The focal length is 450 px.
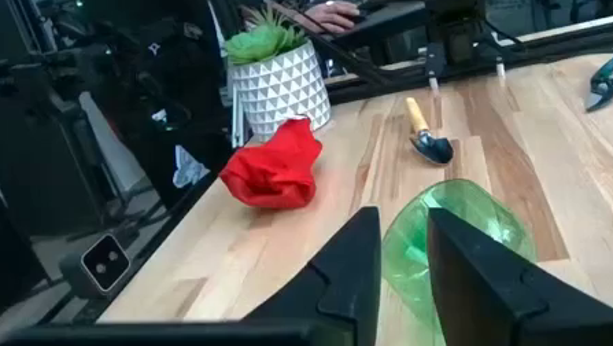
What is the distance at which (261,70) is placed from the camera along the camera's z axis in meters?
0.647

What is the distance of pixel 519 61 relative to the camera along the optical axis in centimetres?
66.3

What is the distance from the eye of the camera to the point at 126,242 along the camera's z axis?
0.499 meters

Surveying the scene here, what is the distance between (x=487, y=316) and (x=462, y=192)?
213 mm

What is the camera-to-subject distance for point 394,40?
116.7 cm

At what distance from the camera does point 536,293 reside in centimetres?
6.1

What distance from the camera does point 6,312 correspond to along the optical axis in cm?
221.8

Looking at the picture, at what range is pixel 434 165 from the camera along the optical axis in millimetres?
482

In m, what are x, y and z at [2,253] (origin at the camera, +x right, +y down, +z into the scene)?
(-1.386, 0.364, 2.269)

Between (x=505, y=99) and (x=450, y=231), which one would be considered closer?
(x=450, y=231)

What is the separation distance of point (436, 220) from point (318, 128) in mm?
607

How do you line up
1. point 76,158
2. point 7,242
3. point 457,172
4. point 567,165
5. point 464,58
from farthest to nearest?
point 76,158, point 7,242, point 464,58, point 457,172, point 567,165

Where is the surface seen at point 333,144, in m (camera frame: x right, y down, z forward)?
(0.040, -0.040, 0.620)

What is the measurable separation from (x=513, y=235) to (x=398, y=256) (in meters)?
0.070

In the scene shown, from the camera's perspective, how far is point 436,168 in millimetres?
477

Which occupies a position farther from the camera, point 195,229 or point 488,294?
point 195,229

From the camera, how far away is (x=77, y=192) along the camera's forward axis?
2.769m

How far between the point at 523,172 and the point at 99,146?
2798 millimetres

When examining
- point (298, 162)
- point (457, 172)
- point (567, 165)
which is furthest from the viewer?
point (298, 162)

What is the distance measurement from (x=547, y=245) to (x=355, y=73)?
500 mm

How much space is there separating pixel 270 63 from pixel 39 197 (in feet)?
8.750

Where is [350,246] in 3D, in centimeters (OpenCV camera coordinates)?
(0.8, 1.3, 8.1)

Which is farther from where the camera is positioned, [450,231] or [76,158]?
[76,158]
